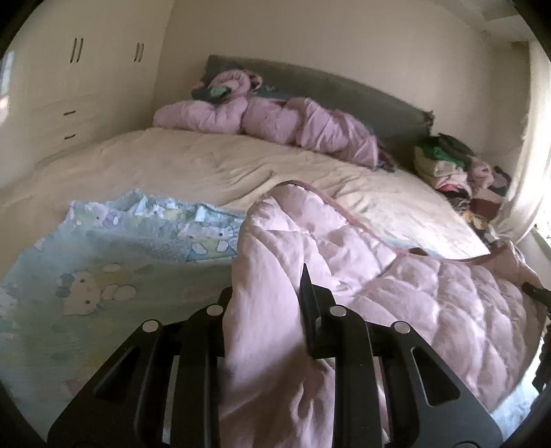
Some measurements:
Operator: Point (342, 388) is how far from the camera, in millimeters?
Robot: around 42 mm
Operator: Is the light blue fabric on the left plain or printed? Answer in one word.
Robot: Printed
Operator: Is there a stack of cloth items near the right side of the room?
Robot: Yes, a stack of cloth items sits near the right side.
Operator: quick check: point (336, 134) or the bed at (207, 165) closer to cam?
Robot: the bed at (207, 165)
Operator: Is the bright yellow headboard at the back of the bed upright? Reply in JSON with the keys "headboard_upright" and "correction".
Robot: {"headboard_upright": true, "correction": "The headboard is dark grey, not bright yellow."}
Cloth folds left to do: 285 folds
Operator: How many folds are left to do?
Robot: There are 285 folds left to do.
